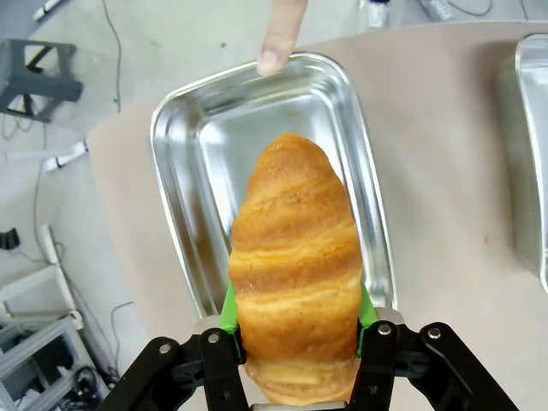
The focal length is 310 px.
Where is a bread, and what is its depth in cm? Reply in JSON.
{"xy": [295, 265], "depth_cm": 10.6}
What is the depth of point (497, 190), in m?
0.20
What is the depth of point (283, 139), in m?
0.12
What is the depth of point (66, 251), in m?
1.35
